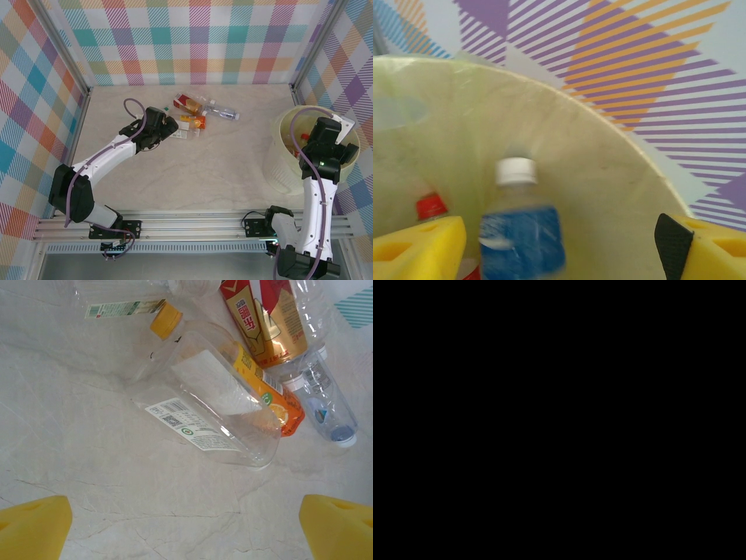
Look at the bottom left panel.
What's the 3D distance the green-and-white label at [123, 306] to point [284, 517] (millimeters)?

approximately 351 mm

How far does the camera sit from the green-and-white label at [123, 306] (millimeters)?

approximately 195 mm

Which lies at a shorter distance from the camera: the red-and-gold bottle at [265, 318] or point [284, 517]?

the red-and-gold bottle at [265, 318]

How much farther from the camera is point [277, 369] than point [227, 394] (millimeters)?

approximately 103 mm

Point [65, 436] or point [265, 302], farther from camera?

point [265, 302]

